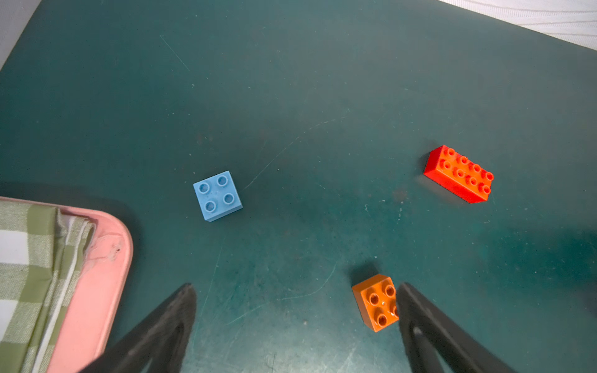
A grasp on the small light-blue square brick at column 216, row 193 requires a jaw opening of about 1.3 in.
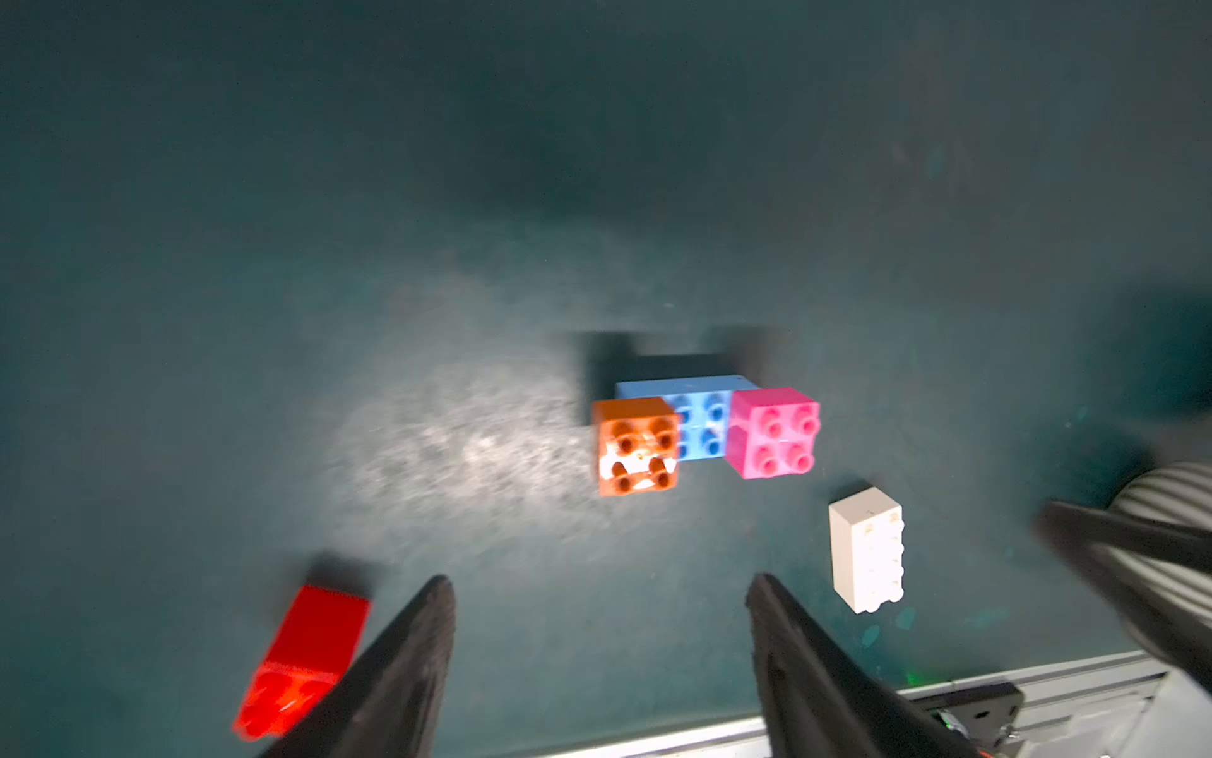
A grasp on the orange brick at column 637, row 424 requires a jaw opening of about 1.3 in.
